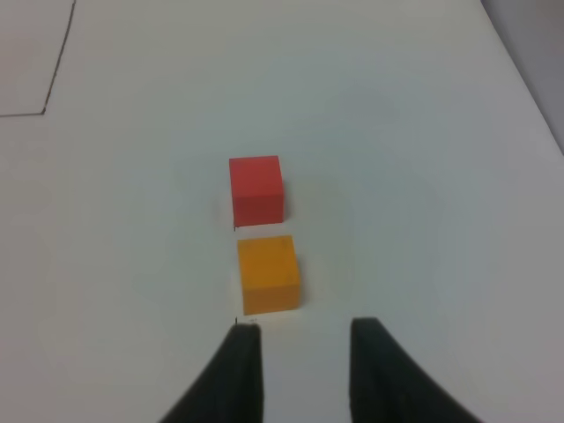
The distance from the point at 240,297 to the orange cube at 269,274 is 43 mm.
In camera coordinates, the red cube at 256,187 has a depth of 404 mm.
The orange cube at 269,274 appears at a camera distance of 360 mm.
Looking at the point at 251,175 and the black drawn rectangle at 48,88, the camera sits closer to the point at 251,175.
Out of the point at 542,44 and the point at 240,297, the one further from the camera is the point at 542,44.
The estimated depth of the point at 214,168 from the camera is 470 mm.
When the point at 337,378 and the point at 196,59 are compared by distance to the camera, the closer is the point at 337,378.
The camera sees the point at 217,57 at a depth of 570 mm.
